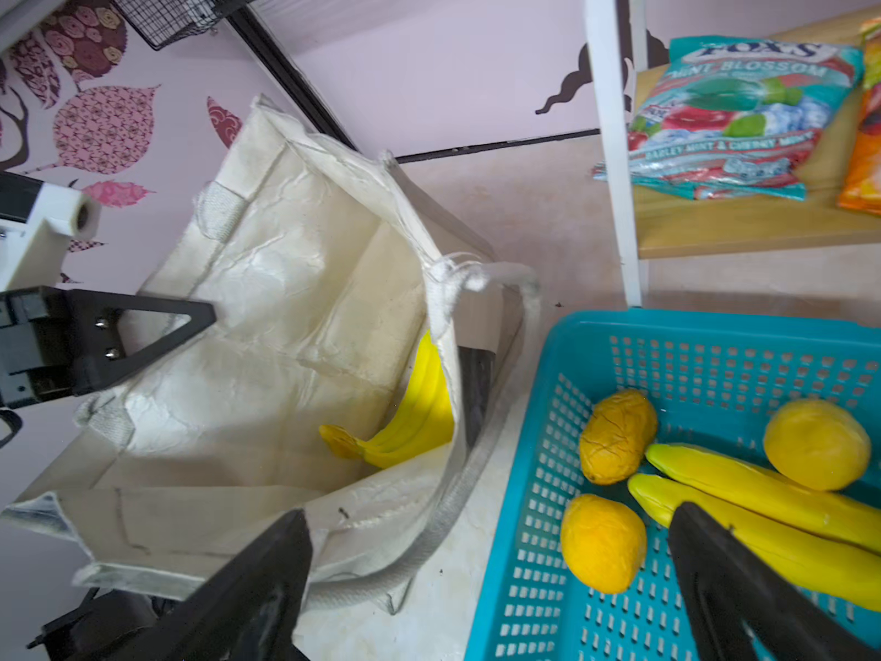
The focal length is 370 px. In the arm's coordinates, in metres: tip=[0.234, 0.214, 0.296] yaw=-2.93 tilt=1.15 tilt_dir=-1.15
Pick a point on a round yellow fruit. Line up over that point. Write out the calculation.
Round yellow fruit: pixel (602, 529)
Going straight down, the gripper lands at: (621, 575)
Gap right in the picture ≈ -0.007 m
Gap up in the picture ≈ 0.026 m
Picture right, in the arm's axes = (cos(yaw), sin(yaw)) = (cos(-2.93), sin(-2.93)) = (-0.978, -0.210)
Picture up, in the arm's axes = (-sin(yaw), cos(yaw)) = (0.210, -0.978)
Move = gap right × picture right + gap up × picture up = -0.007 × (-0.978, -0.210) + 0.026 × (0.210, -0.978) = (0.012, -0.024) m
Goal = tip + move = (0.234, 0.214) + (0.012, -0.024) = (0.246, 0.190) m
Length of the move = √(0.012² + (-0.024)²) = 0.027 m
Lined up before moving (within 0.02 m)? 0.027 ≥ 0.02, so no
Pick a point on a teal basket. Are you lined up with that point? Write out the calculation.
Teal basket: pixel (874, 377)
Going straight down, the gripper lands at: (621, 575)
Gap right in the picture ≈ 0.180 m
Gap up in the picture ≈ 0.092 m
Picture right, in the arm's axes = (cos(yaw), sin(yaw)) = (cos(-2.93), sin(-2.93)) = (-0.978, -0.210)
Picture up, in the arm's axes = (-sin(yaw), cos(yaw)) = (0.210, -0.978)
Move = gap right × picture right + gap up × picture up = 0.180 × (-0.978, -0.210) + 0.092 × (0.210, -0.978) = (-0.157, -0.128) m
Goal = tip + move = (0.234, 0.214) + (-0.157, -0.128) = (0.077, 0.086) m
Length of the move = √((-0.157)² + (-0.128)²) = 0.203 m
Lined up (within 0.02 m)? 0.203 ≥ 0.02, so no
